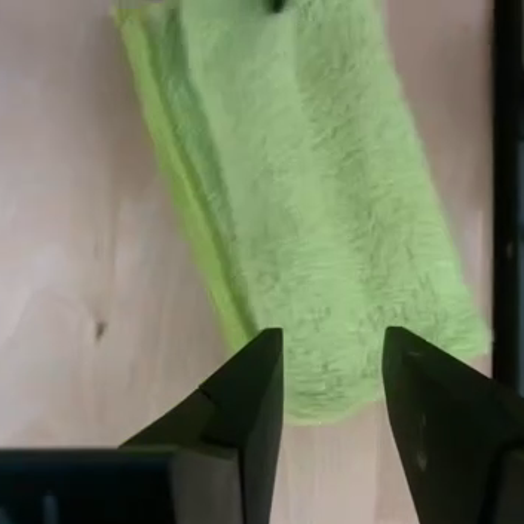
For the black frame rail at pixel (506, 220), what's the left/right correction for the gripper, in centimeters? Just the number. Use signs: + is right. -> 8.0
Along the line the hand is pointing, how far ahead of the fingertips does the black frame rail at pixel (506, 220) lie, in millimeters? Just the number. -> 97
